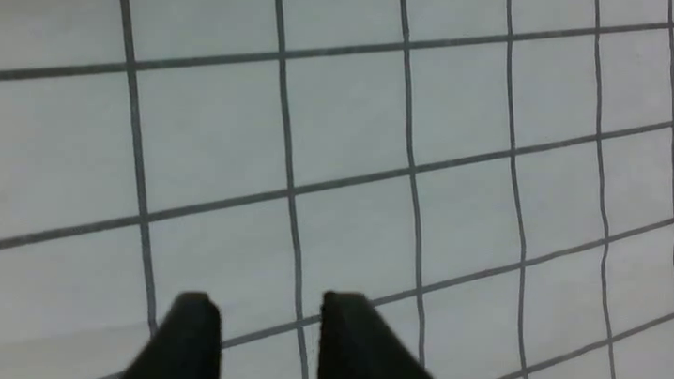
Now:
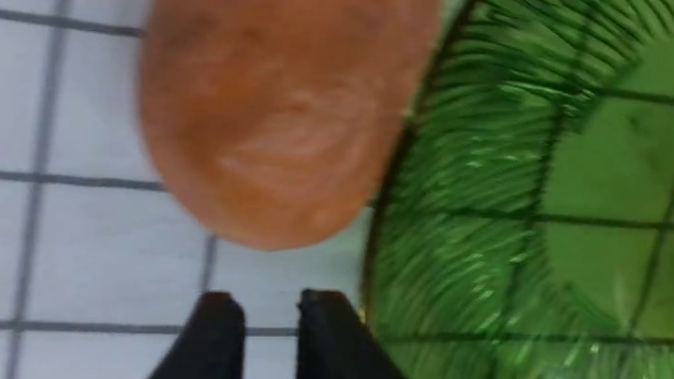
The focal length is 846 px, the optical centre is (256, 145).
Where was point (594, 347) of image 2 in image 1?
out of view
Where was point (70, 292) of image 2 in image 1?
out of view
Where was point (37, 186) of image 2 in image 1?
out of view
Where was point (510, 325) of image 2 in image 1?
out of view
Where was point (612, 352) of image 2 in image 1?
out of view
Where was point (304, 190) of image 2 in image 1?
out of view
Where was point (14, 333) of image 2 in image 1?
out of view
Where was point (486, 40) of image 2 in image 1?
out of view
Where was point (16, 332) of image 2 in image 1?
out of view
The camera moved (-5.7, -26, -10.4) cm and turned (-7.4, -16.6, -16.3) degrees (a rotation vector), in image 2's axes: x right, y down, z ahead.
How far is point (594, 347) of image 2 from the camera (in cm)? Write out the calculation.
Same point in image 1: out of view, so can't triangulate
Estimated depth ≈ 26.6 cm
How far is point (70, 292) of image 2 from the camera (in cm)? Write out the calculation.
Same point in image 1: out of view, so can't triangulate
Estimated depth ≈ 22.2 cm
